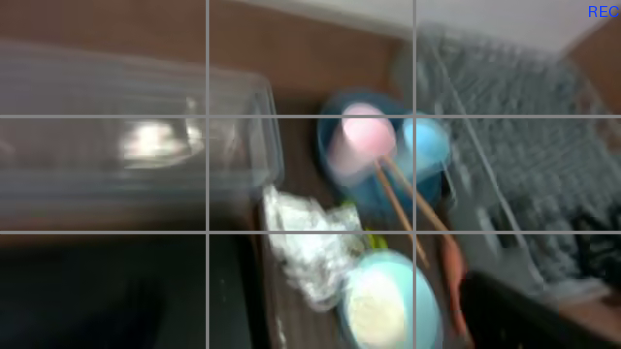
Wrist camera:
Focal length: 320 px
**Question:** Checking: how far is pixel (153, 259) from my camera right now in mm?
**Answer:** 330 millimetres

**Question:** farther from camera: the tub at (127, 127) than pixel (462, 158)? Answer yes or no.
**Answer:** No

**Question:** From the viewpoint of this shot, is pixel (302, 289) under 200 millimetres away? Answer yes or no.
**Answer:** No

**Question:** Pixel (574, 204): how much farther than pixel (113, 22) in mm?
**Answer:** 148 millimetres

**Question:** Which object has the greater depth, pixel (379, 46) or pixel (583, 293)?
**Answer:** Pixel (379, 46)

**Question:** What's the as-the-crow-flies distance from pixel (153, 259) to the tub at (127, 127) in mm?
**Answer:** 163 millimetres

